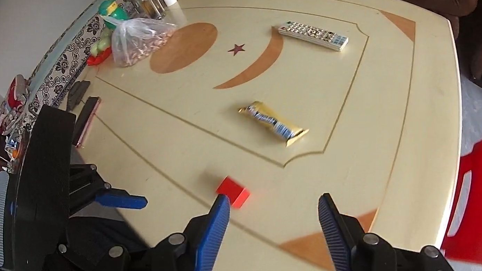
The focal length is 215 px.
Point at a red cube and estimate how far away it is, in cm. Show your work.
Pixel: (234, 192)
Endpoints: (220, 184), (245, 202)
Size in pixels = √((245 - 220)² + (202 - 184)²) = 31 px
Actual size ≈ 4.0 cm
Depth = focal length × actual size / size in pixels = 215 × 4.0 / 31 = 27.7 cm
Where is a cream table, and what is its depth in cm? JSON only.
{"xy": [397, 118], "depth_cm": 29.1}
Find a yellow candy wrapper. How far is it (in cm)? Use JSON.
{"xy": [273, 122], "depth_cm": 29.7}
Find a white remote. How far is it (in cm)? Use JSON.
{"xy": [314, 35], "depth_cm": 37.1}
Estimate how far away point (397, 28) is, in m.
0.373
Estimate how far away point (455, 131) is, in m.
0.259
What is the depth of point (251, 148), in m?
0.316
